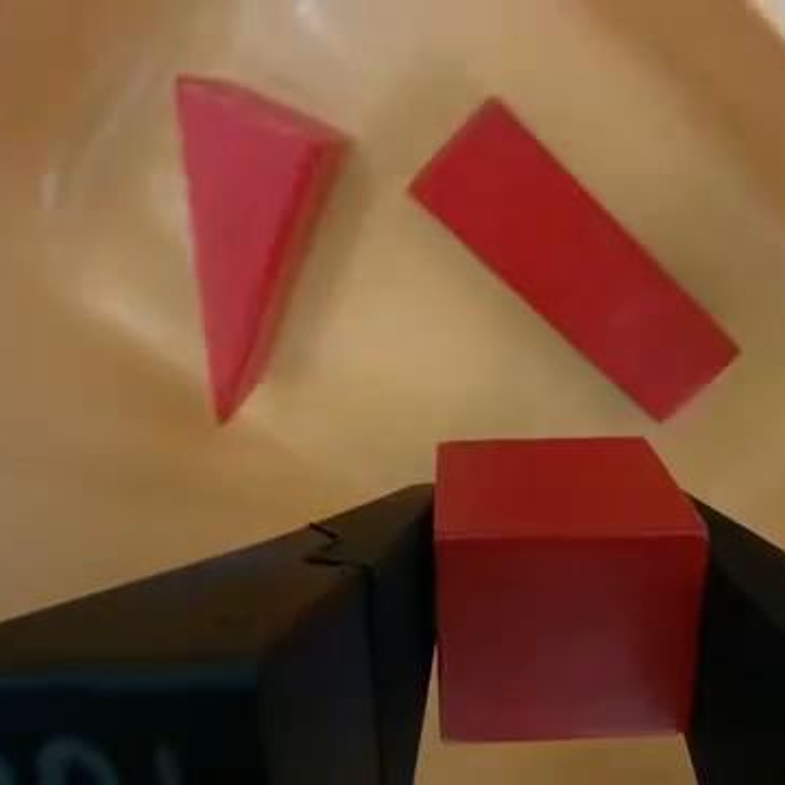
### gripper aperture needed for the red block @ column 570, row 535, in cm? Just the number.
3.0

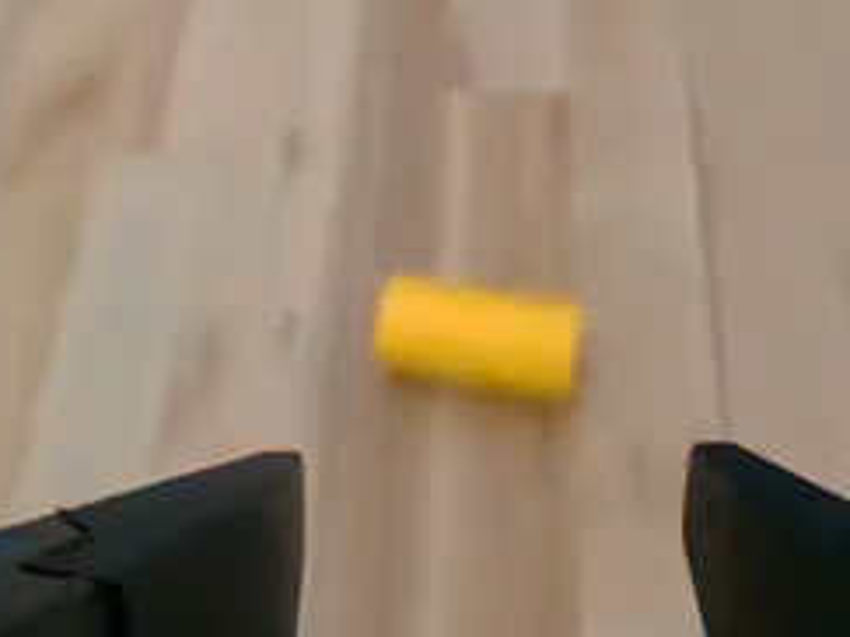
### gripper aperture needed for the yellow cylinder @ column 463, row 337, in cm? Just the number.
2.9

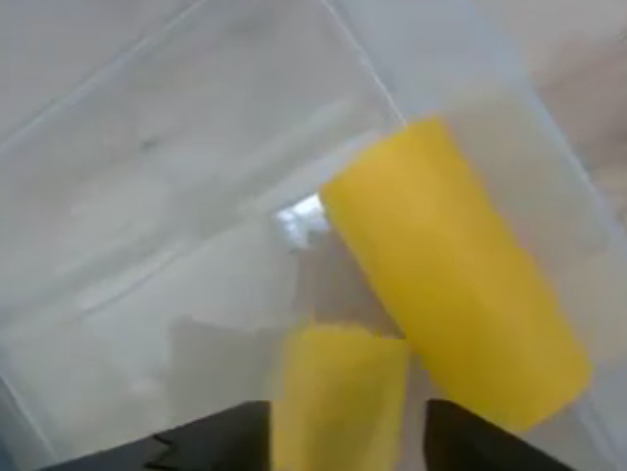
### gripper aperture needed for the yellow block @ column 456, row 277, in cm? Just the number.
2.7

